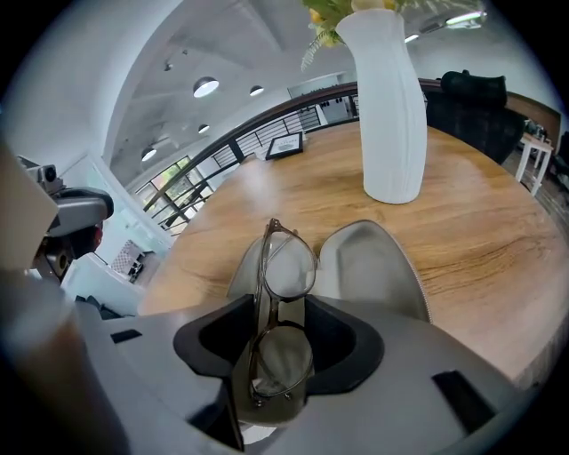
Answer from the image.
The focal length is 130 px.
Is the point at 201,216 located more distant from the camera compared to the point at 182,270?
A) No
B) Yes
B
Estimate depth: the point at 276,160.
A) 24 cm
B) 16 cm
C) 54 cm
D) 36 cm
C
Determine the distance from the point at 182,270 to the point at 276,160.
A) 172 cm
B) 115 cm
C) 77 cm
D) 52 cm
D
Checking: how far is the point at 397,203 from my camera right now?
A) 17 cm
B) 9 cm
A
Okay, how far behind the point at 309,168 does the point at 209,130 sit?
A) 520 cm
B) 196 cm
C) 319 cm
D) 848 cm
A
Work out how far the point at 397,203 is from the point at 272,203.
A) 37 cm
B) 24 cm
B
